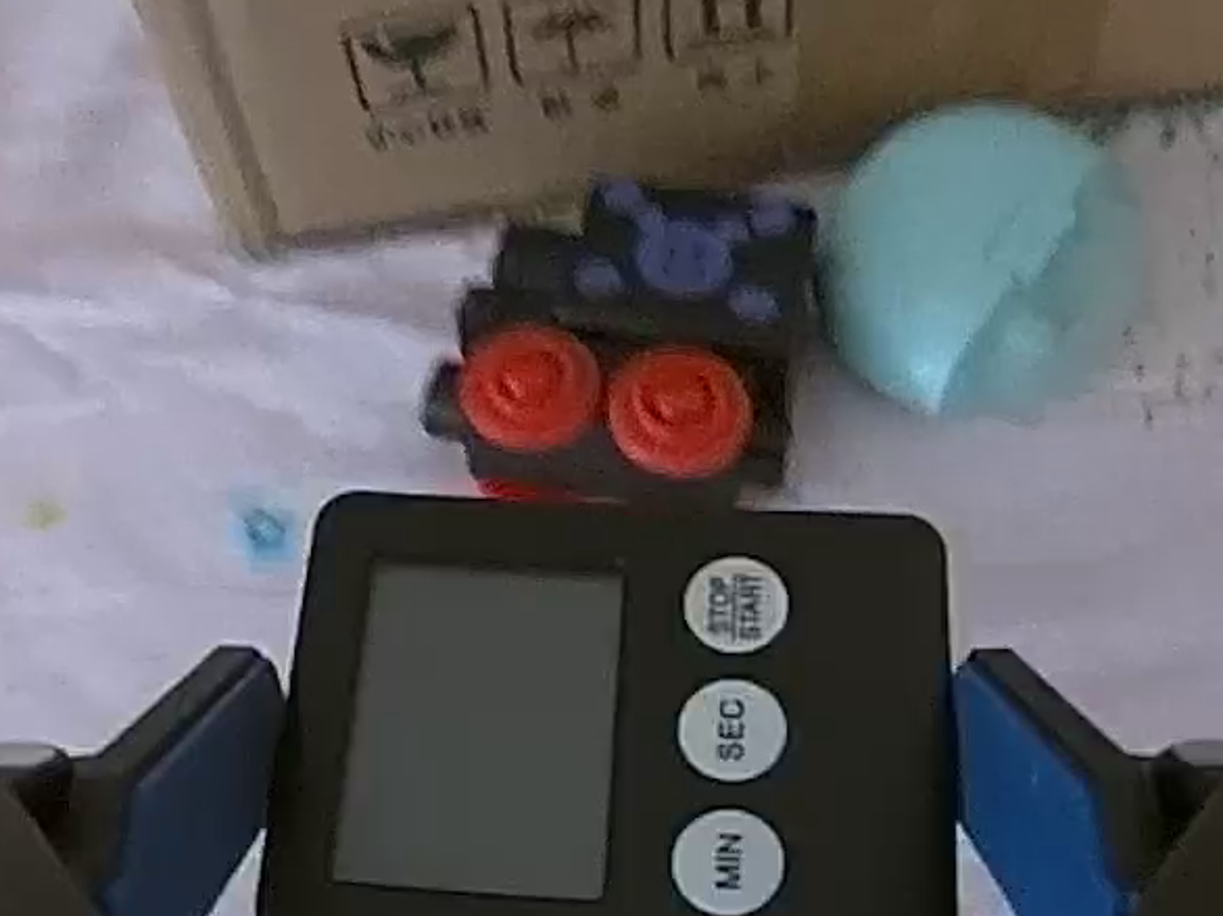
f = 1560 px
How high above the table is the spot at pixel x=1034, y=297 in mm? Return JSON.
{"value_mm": 18}

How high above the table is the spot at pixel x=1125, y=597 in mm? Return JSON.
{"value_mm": 0}

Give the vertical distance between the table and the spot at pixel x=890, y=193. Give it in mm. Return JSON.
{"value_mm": 18}

